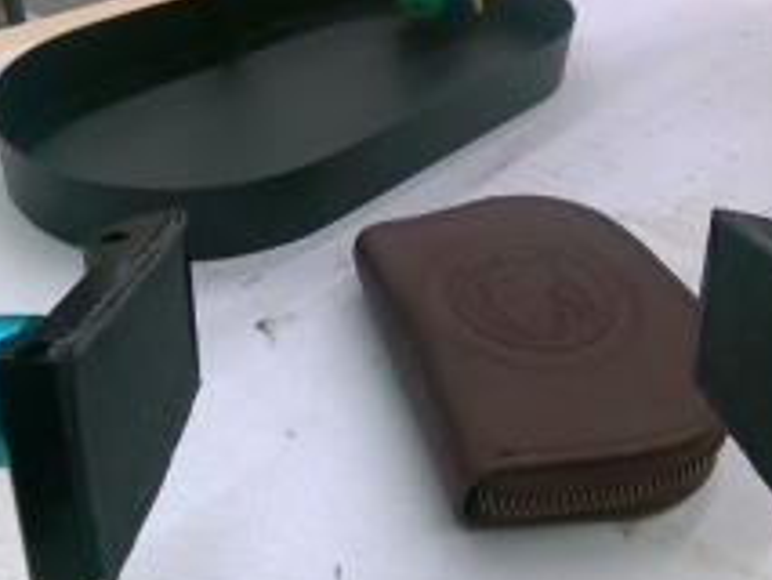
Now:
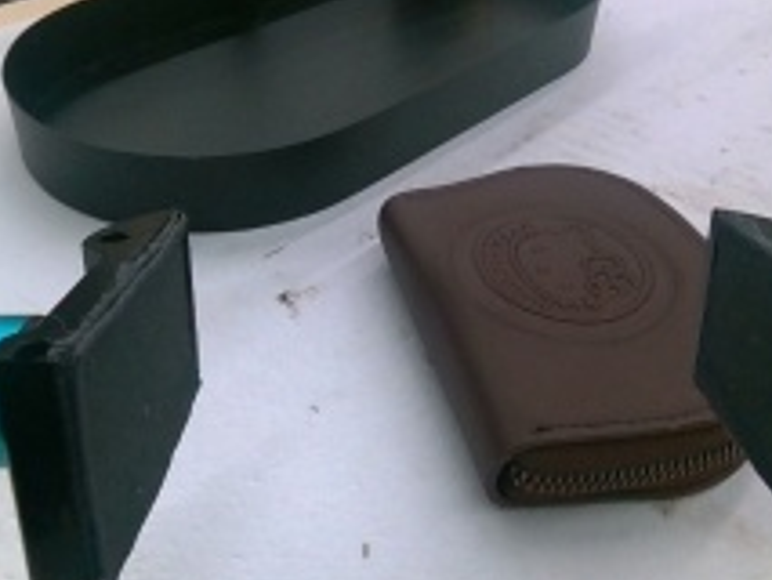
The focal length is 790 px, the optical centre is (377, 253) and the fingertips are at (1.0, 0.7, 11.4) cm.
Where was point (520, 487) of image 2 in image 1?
[486, 510]
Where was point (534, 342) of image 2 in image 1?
[500, 369]
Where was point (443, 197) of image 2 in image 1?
[416, 227]
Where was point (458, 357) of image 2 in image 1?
[427, 384]
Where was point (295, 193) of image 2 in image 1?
[274, 223]
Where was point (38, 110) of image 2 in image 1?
[21, 142]
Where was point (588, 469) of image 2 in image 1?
[551, 492]
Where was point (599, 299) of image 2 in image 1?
[564, 327]
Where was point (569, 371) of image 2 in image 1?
[533, 397]
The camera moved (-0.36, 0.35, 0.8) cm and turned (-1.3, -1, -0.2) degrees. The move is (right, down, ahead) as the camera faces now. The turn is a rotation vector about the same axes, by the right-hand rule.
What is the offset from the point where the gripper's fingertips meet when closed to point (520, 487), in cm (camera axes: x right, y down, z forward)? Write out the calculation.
Match in image 1: (486, 510)
Lens distortion: small
Corrected for the turn = (486, 510) rotated by (1.3, 1, 0.2) degrees = (498, 491)
Parallax in x = 498 − 520 = -22 px
Pixels from centre = 498 − 377 = 121 px
Depth = (focal length × move right − pixels from centre × move ahead) ÷ parallax = (790 × (-0.36) − 121 × 0.8) ÷ (-22) = (-284.4 − 96.8) ÷ (-22) = -381.2 ÷ (-22) = 17.3 cm
Right of the camera = (x − centre x) × depth ÷ focal length = (520 − 377) × 17.3 ÷ 790 = 3.1 cm
Down from the camera = (y − centre y) × depth ÷ focal length = (487 − 253) × 17.3 ÷ 790 = 5.1 cm
From the fingertips = (right, down, depth) − fingertips = (3.1, 5.1, 17.3) − (1.0, 0.7, 11.4) = (2.1, 4.4, 5.9) cm
Would the fingertips close on that exact spot? no
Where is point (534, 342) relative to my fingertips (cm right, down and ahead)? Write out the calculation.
Match in image 1: (500, 369)
Lens distortion: small
Corrected for the turn = (500, 369) rotated by (1.3, 1, 0.2) degrees = (513, 352)
Parallax in x = 513 − 534 = -21 px
Pixels from centre = 513 − 377 = 136 px
Depth = (focal length × move right − pixels from centre × move ahead) ÷ parallax = (790 × (-0.36) − 136 × 0.8) ÷ (-21) = (-284.4 − 108.8) ÷ (-21) = -393.2 ÷ (-21) = 18.7 cm
Right of the camera = (x − centre x) × depth ÷ focal length = (534 − 377) × 18.7 ÷ 790 = 3.7 cm
Down from the camera = (y − centre y) × depth ÷ focal length = (342 − 253) × 18.7 ÷ 790 = 2.1 cm
From the fingertips = (right, down, depth) − fingertips = (3.7, 2.1, 18.7) − (1.0, 0.7, 11.4) = (2.7, 1.4, 7.3) cm
Would the fingertips close on that exact spot? no
